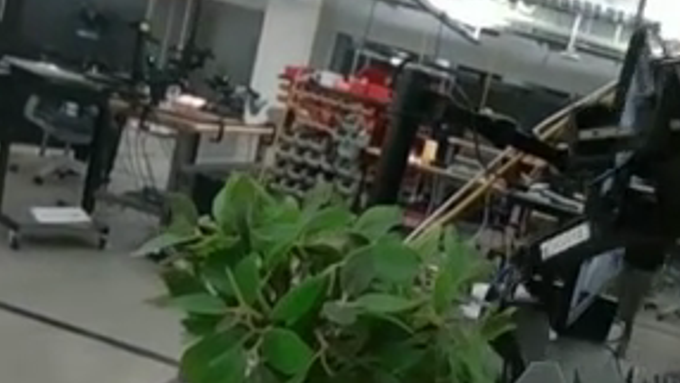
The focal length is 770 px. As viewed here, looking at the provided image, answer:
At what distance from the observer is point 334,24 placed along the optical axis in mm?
5086

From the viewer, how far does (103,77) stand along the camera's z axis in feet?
15.856

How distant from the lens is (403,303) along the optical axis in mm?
469

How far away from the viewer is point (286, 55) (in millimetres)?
5190

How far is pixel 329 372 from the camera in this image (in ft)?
1.468

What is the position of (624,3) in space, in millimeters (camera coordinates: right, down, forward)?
(1706, -1141, 4511)

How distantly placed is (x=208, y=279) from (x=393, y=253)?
0.112 meters

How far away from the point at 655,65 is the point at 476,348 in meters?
0.299

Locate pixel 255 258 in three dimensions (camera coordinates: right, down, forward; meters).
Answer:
(-0.047, 0.040, 0.473)

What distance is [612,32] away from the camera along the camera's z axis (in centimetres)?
456.3

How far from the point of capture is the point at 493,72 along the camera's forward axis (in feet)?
15.792

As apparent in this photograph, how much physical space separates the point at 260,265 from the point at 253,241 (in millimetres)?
22

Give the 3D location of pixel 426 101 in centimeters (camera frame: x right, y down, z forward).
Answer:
(13.6, -13.7, 119.0)

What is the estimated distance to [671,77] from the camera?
60.1 centimetres

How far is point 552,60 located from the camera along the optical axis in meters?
4.691
